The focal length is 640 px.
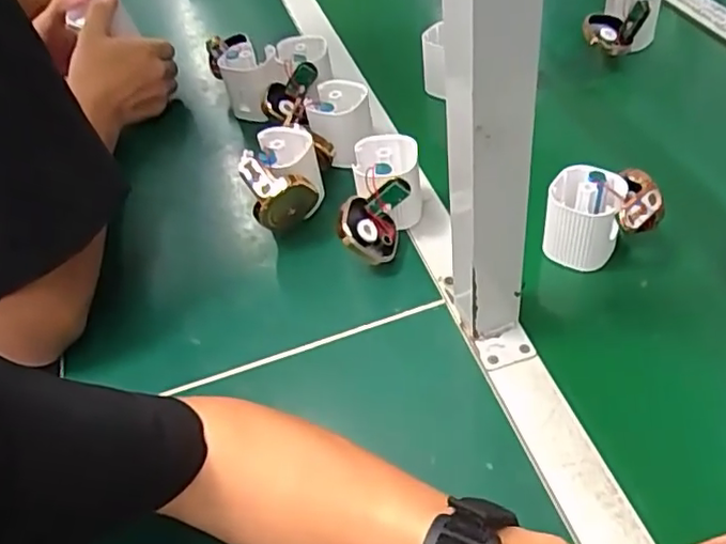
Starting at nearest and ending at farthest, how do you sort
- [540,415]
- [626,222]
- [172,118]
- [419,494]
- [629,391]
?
[419,494]
[540,415]
[626,222]
[629,391]
[172,118]

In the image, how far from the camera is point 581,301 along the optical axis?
54.2 cm

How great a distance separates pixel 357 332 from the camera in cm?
49.8

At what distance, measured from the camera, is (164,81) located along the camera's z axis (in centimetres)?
72.5

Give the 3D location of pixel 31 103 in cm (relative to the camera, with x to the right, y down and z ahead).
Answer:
(-21.9, -11.2, 45.0)

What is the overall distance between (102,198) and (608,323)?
16.35 inches

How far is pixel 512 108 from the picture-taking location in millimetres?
379

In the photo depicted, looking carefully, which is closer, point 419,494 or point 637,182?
point 419,494

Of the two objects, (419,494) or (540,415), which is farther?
(540,415)

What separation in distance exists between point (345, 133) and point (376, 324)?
0.660 ft

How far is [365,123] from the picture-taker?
23.90 inches

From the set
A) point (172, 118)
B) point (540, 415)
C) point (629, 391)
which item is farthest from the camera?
point (172, 118)

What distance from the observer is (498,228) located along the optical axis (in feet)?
1.451

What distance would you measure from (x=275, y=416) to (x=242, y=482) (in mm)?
42

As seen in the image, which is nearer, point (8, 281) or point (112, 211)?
point (8, 281)

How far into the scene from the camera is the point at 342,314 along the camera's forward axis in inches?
20.08

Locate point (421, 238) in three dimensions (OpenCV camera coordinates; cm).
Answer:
(5.2, -2.9, 56.4)

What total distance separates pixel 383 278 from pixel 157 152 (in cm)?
31.6

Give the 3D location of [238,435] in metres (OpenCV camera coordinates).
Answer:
(-0.069, 0.091, 0.361)

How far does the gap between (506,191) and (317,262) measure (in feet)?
0.682

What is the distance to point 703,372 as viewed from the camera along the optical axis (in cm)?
50.8

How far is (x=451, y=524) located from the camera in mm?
301

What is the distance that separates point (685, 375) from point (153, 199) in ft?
1.724
